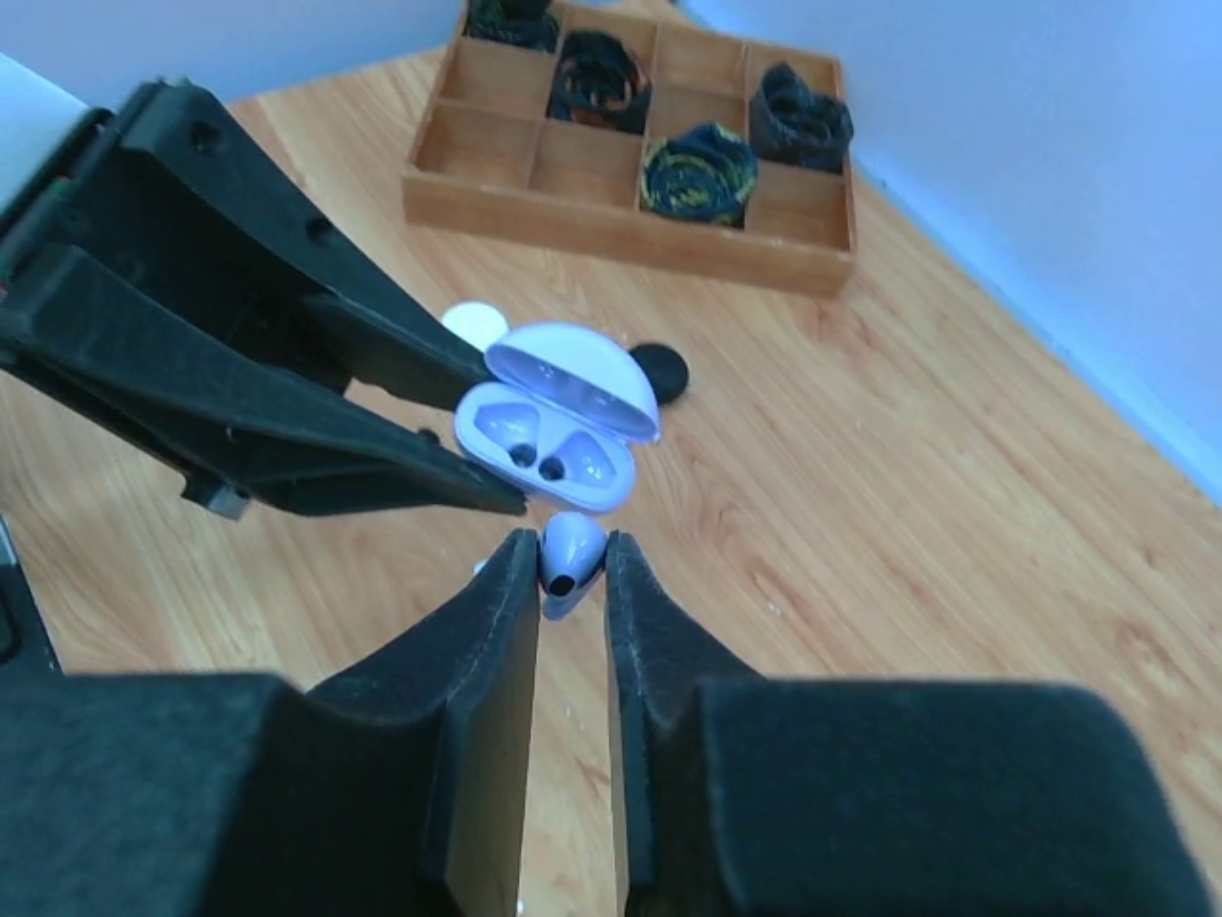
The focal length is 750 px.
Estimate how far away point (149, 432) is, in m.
0.194
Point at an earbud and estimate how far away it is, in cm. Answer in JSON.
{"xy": [575, 539], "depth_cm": 13.5}
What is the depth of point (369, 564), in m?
0.437
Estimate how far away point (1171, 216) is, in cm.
53.1
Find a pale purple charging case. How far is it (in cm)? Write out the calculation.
Position in the image: (575, 400)
Opposite edges: (523, 489), (602, 336)
Size in the image = sqrt((602 - 523)**2 + (489 - 336)**2) = 172 px
True size ~ 4.4 cm
Distance = focal length * true size / size in the image = 750 * 4.4 / 172 = 19.2 cm
